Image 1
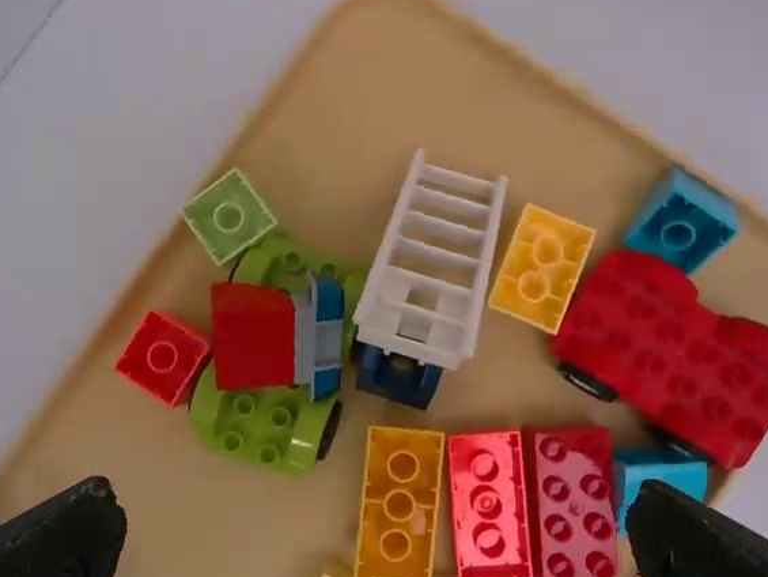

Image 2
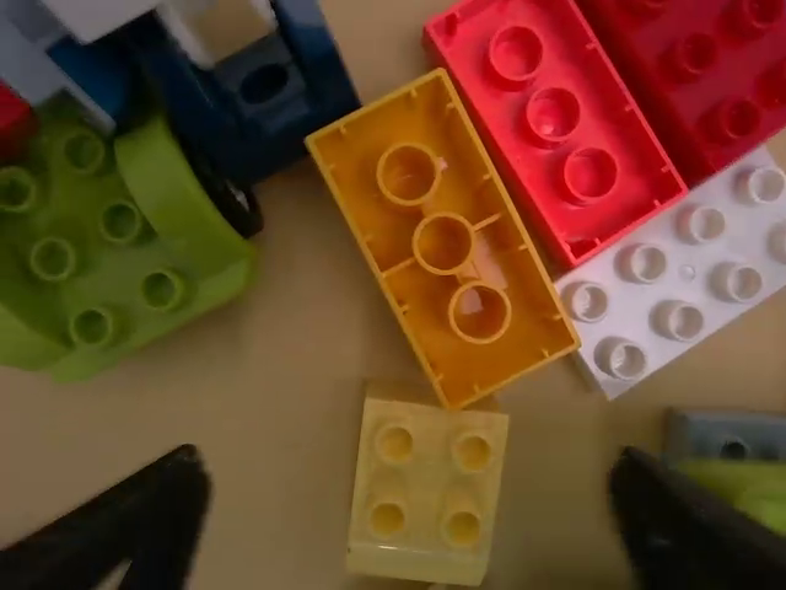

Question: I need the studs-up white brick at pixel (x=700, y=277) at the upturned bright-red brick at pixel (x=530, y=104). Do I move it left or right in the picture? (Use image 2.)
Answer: left

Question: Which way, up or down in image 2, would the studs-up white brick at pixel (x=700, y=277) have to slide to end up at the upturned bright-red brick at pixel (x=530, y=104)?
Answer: up

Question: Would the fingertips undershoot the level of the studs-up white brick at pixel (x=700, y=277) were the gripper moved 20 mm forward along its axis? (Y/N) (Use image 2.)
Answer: Y

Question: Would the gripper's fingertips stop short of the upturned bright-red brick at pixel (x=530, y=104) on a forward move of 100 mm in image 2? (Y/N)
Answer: N

